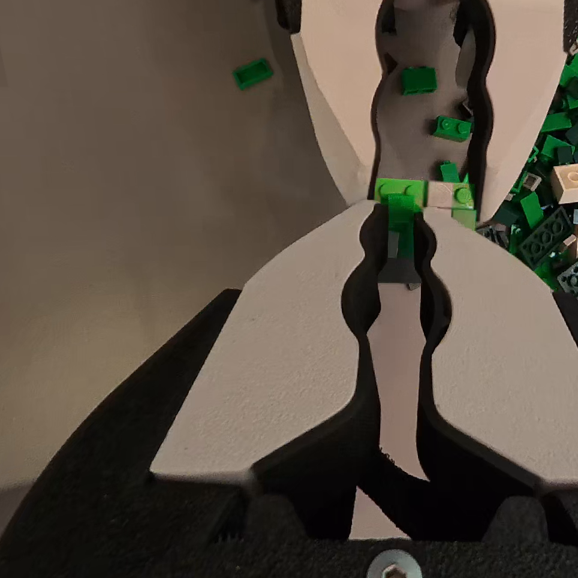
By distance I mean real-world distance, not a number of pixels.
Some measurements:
Distance (pixel (210, 24), pixel (548, 120)): 16.2 centimeters
Distance (pixel (476, 2), pixel (181, 425)): 13.0 centimeters
Distance (pixel (285, 160), pixel (72, 255)): 10.1 centimeters
sensor-to-pixel (210, 24) distance: 22.2 centimeters
pixel (285, 160) z distance from camera: 22.7 centimeters
pixel (181, 425) camera distance: 7.6 centimeters
pixel (548, 120) z-depth: 20.1 centimeters
